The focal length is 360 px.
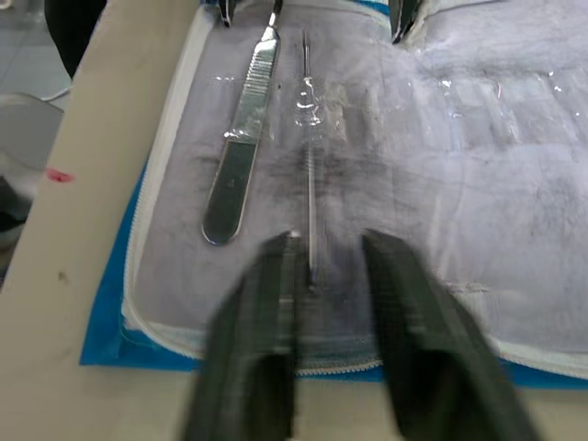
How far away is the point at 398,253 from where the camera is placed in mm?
86

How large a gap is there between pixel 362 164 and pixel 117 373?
9.4 cm

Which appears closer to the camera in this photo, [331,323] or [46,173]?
[331,323]

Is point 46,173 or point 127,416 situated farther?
point 46,173

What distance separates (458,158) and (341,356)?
3.02 inches

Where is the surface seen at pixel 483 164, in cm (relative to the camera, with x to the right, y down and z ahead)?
(6.3, -1.8, 12.1)

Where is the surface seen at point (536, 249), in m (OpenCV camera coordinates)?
(0.072, 0.009, 0.107)

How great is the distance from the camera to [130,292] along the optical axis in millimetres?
100

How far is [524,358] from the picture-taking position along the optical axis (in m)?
0.093

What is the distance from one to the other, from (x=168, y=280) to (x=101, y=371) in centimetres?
2.9

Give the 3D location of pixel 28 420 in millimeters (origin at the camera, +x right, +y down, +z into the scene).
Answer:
(-66, 50, 89)

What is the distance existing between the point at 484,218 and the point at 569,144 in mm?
46

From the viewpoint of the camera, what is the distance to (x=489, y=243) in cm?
10.8

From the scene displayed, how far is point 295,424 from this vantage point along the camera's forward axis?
0.256ft

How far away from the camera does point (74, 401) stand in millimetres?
91

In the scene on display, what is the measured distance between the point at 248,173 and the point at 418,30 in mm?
98

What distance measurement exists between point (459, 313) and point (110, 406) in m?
0.086

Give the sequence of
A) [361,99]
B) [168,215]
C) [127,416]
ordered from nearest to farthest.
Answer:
[127,416], [168,215], [361,99]

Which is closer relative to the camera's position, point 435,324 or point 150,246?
point 435,324

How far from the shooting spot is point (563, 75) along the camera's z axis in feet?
0.461

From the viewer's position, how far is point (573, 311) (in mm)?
98

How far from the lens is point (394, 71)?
0.142 meters

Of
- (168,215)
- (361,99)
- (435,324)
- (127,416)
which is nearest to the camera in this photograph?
(435,324)
